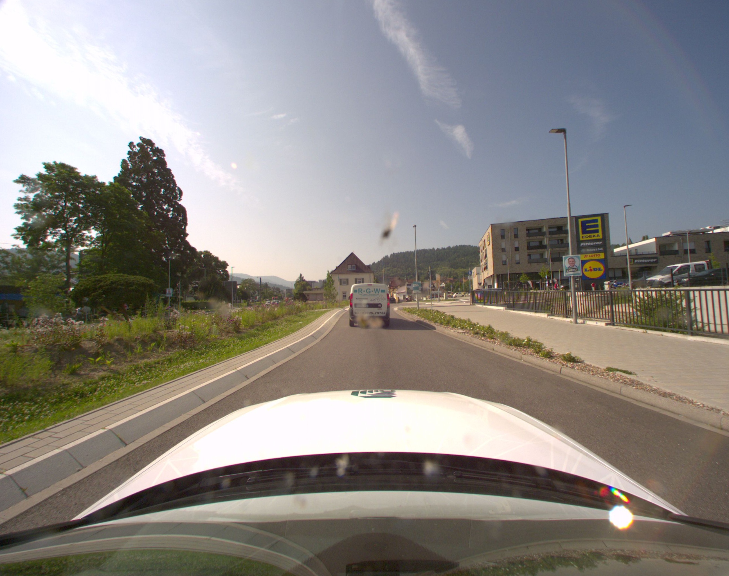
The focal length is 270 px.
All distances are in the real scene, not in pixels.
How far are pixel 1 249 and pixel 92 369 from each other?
10262cm

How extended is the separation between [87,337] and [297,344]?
4653mm

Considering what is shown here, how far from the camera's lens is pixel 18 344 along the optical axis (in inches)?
195

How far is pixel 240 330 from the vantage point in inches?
395

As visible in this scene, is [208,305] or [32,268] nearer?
[208,305]

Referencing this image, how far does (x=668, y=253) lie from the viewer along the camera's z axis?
186 ft

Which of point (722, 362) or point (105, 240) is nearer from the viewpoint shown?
point (722, 362)

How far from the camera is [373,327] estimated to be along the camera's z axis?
1133cm

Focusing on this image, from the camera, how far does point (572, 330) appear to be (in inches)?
366

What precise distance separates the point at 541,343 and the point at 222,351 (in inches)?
333

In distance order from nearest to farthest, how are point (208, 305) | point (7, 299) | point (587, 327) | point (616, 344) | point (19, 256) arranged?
point (616, 344) < point (587, 327) < point (7, 299) < point (208, 305) < point (19, 256)

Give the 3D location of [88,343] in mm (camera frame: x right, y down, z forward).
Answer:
(-6173, 1244, 5996)

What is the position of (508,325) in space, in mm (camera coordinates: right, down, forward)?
(5719, 1586, 11271)

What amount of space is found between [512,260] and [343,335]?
66.0m

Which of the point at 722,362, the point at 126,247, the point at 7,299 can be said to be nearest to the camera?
the point at 722,362

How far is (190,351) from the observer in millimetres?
6890

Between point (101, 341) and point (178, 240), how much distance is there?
153ft

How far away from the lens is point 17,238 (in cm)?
2783

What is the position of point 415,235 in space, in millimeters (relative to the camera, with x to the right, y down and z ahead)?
(3456, -3796, 20487)

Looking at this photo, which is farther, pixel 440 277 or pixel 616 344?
pixel 440 277

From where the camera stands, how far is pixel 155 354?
21.0 feet

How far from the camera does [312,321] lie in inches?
484

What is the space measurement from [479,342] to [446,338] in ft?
3.73
